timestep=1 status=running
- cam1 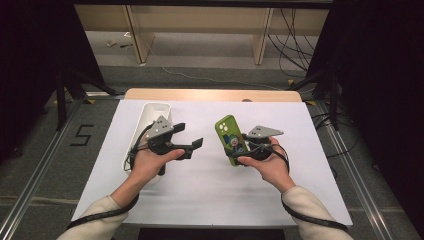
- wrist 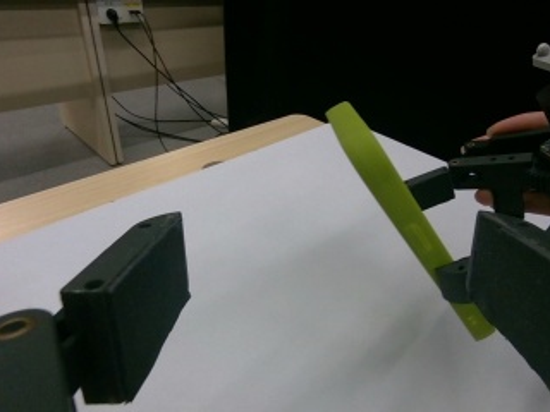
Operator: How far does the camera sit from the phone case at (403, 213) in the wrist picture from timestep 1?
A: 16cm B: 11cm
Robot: A
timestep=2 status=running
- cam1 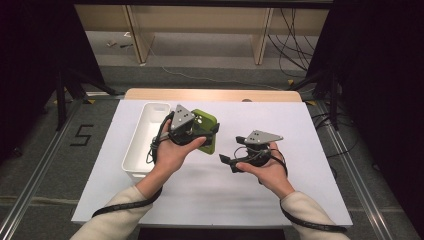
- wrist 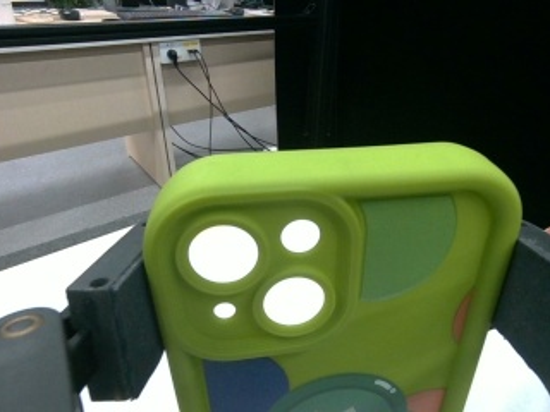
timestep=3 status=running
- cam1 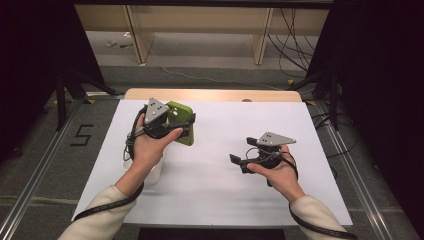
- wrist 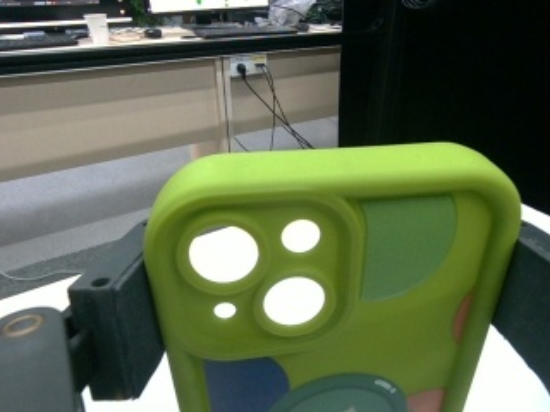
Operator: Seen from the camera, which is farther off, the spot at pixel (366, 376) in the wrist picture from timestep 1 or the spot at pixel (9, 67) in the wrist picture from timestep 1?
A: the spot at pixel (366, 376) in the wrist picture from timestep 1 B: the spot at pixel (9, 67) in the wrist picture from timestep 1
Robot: B
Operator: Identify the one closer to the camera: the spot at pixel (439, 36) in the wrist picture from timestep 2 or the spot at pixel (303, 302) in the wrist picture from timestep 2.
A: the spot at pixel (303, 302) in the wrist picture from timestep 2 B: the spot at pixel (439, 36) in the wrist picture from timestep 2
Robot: A
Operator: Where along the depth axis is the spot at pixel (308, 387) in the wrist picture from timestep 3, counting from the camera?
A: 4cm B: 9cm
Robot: B
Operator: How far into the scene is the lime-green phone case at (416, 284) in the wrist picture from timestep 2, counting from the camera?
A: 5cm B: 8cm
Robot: B
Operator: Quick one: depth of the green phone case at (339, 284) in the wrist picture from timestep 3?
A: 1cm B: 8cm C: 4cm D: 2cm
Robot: B
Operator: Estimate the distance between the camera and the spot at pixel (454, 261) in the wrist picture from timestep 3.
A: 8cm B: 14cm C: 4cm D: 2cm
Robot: A
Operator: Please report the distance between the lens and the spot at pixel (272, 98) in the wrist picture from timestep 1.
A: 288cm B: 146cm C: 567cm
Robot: B
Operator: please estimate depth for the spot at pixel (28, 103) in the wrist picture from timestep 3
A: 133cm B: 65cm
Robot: A
